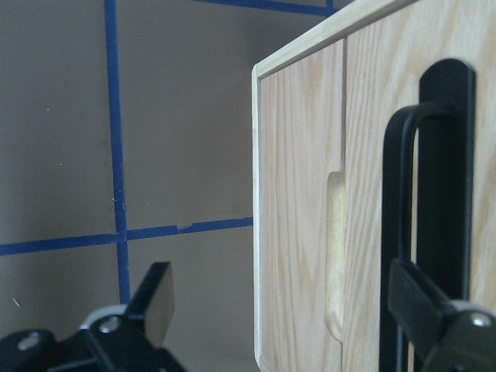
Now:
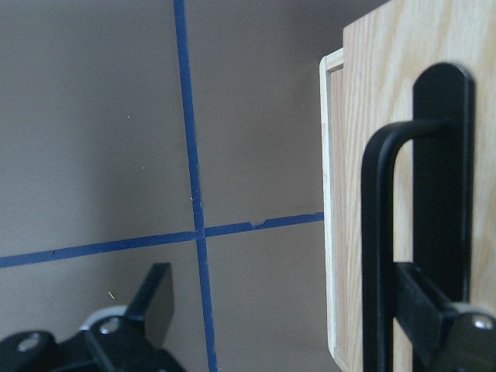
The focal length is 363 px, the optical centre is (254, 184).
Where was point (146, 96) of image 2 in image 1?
[68, 89]
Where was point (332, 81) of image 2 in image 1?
[262, 88]
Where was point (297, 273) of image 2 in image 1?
[224, 279]
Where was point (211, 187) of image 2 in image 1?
[136, 187]
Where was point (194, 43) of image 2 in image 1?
[123, 39]
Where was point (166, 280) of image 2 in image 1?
on the gripper
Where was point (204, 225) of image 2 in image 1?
[127, 228]
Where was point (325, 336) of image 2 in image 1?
[251, 345]
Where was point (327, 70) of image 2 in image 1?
[258, 77]
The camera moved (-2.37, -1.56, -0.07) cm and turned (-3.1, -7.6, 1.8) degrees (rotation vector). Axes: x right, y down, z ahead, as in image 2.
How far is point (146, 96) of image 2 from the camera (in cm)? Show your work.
Same point in image 1: (68, 89)
Lens distortion: small
With the camera's turn undone = (68, 89) rotated by (3.1, 7.6, -1.8) degrees = (120, 79)
Shift in x = 120 - 146 = -26 px
Pixels from centre = 120 - 254 = -134 px
Depth = (focal length * move right - pixels from centre * move ahead) / shift = (363 * (-2.37) - (-134) * (-0.07)) / (-26) = (-860.31 - 9.38) / (-26) = -869.69 / (-26) = 33.4 cm
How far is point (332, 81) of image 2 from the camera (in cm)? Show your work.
Same point in image 1: (262, 88)
Lens distortion: small
With the camera's turn undone = (262, 88) rotated by (3.1, 7.6, -1.8) degrees = (308, 64)
Shift in x = 308 - 332 = -24 px
Pixels from centre = 308 - 254 = 54 px
Depth = (focal length * move right - pixels from centre * move ahead) / shift = (363 * (-2.37) - 54 * (-0.07)) / (-24) = (-860.31 - (-3.78)) / (-24) = -856.53 / (-24) = 35.7 cm
